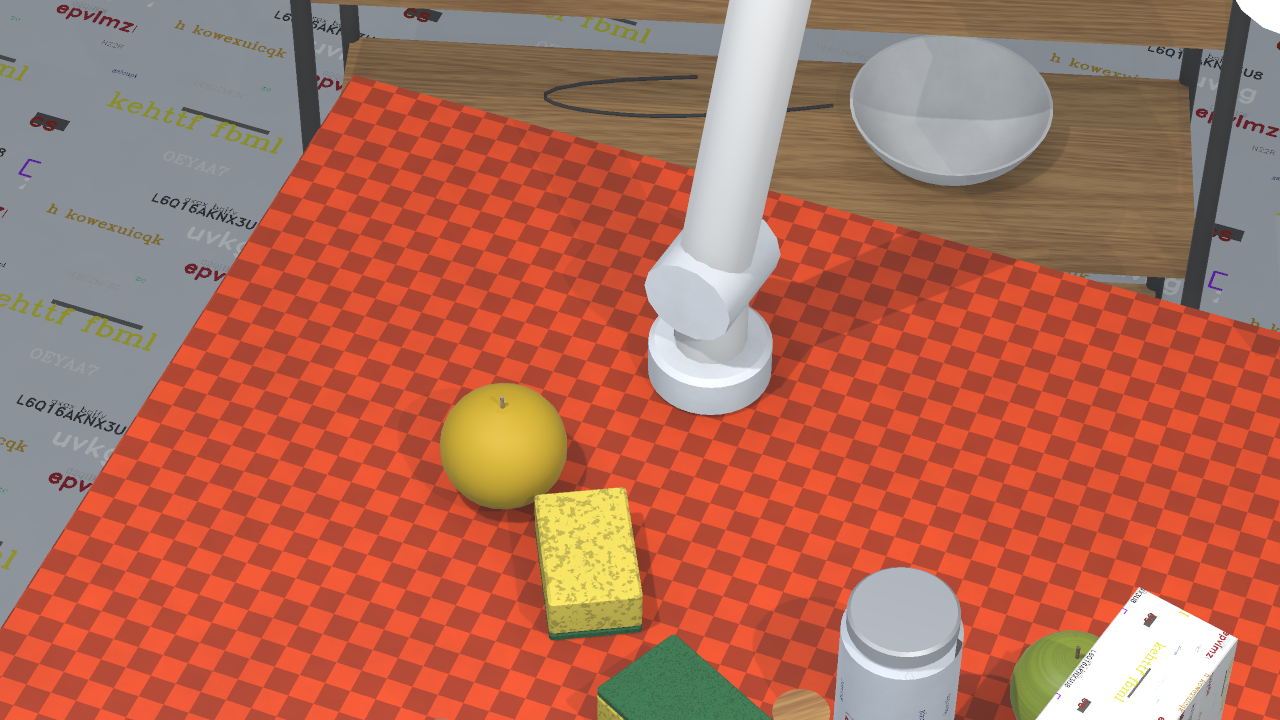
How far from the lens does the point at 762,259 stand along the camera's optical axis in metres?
2.36

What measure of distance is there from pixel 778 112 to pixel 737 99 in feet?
0.10

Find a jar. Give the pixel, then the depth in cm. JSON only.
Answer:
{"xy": [899, 648], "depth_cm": 212.4}

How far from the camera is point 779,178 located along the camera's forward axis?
3353 mm

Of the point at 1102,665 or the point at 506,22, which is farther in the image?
the point at 506,22

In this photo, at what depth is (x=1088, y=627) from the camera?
2.31m

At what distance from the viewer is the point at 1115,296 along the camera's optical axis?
2.50 meters

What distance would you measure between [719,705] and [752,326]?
12.46 inches

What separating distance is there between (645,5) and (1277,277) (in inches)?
35.22

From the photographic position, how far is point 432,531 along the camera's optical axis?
2.35 meters

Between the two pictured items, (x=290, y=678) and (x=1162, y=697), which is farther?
(x=290, y=678)

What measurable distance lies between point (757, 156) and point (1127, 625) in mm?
410

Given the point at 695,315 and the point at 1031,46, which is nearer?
the point at 695,315

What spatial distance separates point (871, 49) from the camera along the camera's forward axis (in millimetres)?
3902

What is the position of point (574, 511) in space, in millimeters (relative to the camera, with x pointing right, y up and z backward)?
(-41, -96, -2318)

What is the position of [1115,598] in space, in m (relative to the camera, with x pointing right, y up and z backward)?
(0.301, -0.151, -2.322)

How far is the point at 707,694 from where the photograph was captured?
222.0 cm

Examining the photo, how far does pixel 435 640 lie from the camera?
2.30m
